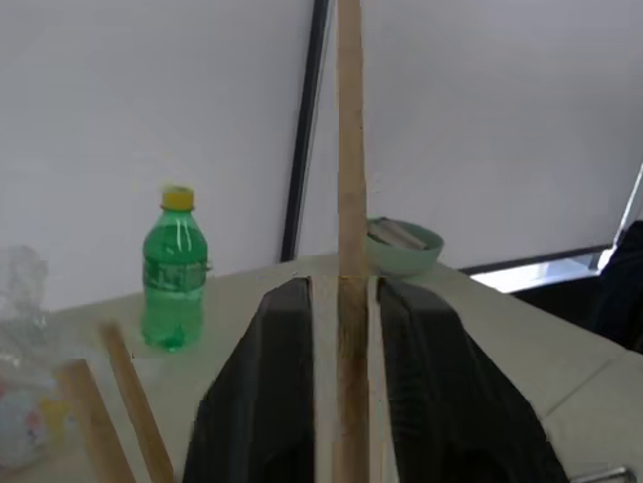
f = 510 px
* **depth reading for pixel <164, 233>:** 42.3 cm
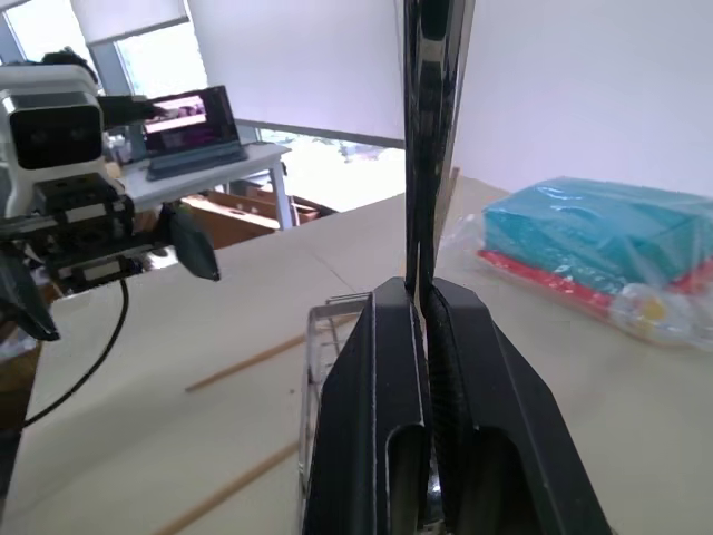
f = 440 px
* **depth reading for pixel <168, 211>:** 27.1 cm
